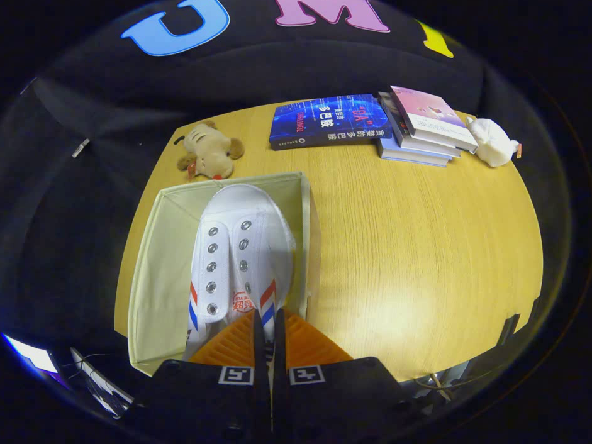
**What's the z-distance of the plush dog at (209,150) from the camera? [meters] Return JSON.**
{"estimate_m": 0.426}

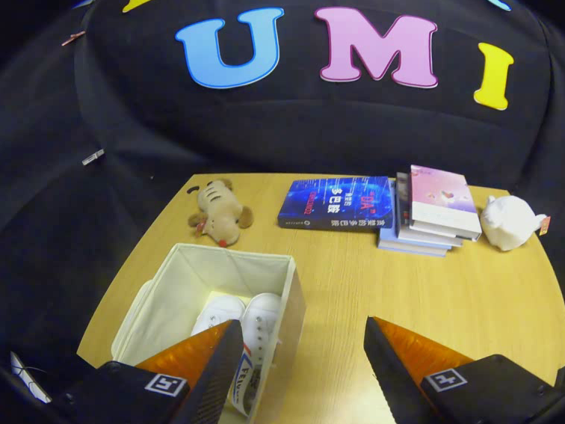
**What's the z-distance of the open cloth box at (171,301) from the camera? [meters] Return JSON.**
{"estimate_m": 0.341}

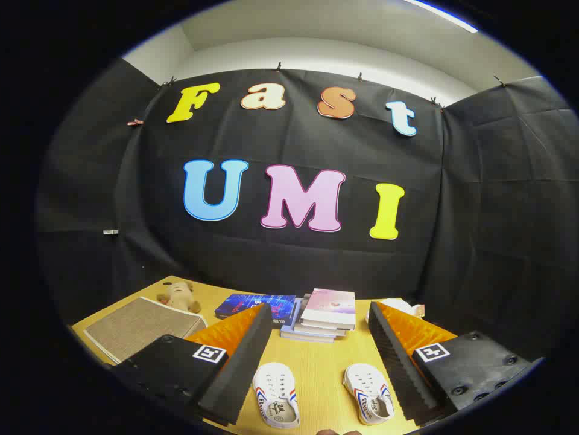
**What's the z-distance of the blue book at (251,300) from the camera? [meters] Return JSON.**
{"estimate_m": 0.662}

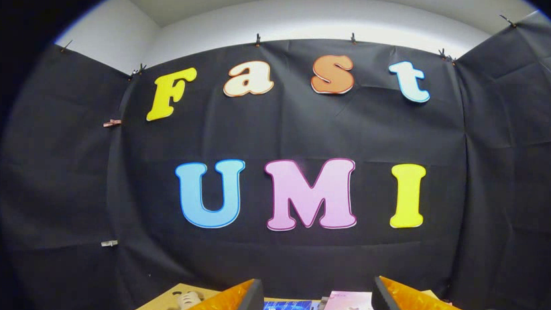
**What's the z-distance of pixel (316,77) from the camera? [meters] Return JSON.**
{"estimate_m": 0.983}

